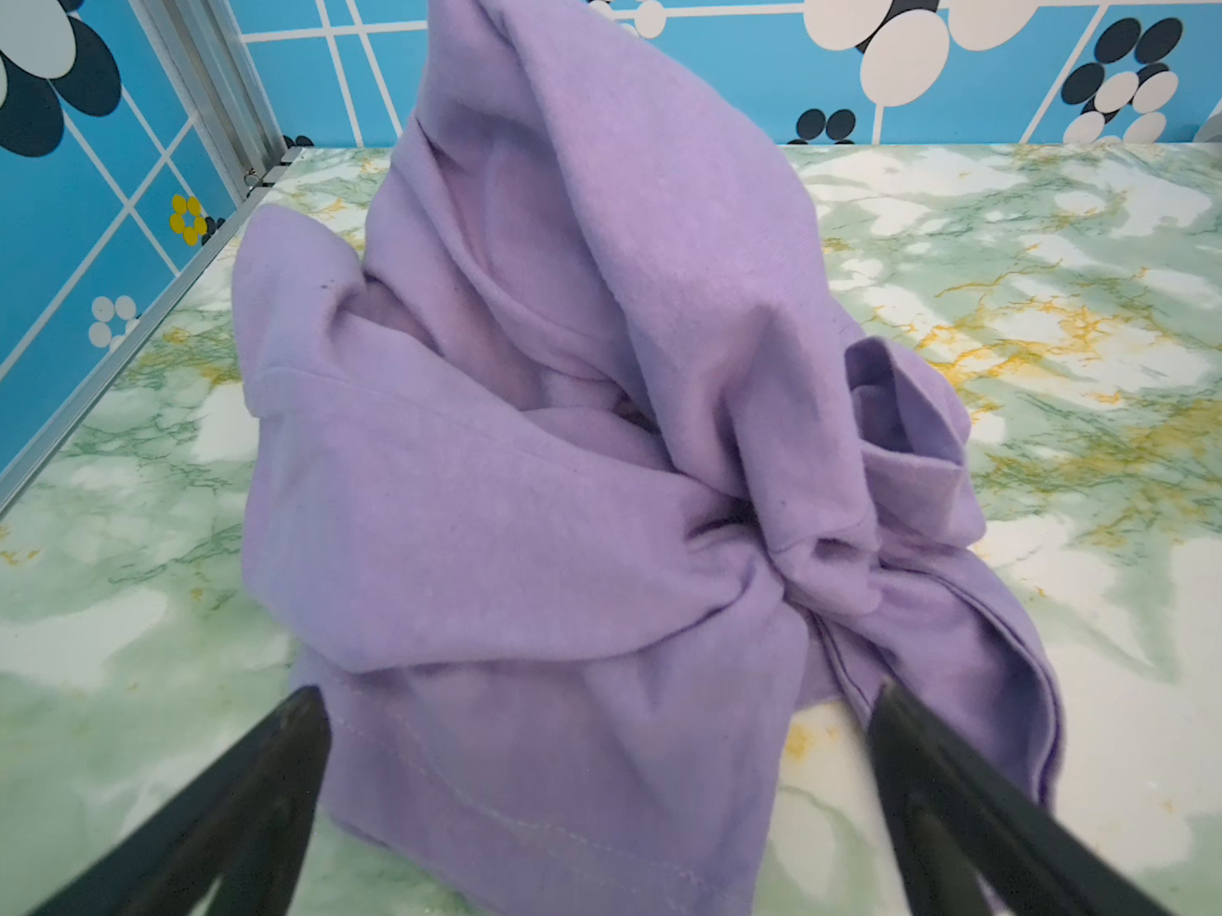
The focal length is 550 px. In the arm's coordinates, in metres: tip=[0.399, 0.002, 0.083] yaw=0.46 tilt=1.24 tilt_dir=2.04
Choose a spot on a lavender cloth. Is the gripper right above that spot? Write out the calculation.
Lavender cloth: at (618, 522)
Spot straight below the gripper: (590, 782)
Error right in the image: about 0.008 m
Error up in the image: about 0.039 m
Image right, in the arm's axes = (cos(yaw), sin(yaw)) = (cos(0.46), sin(0.46)) = (0.896, 0.444)
Image up, in the arm's axes = (-sin(yaw), cos(yaw)) = (-0.444, 0.896)
Move = error right * image right + error up * image up = 0.008 * (0.896, 0.444) + 0.039 * (-0.444, 0.896) = (-0.010, 0.038) m
Target = tip + move = (0.399, 0.002) + (-0.010, 0.038) = (0.389, 0.040) m
Distance to move = sqrt((-0.010)^2 + 0.038^2) = 0.039 m
Lined up (within 0.02 m)? 0.039 >= 0.02, so no
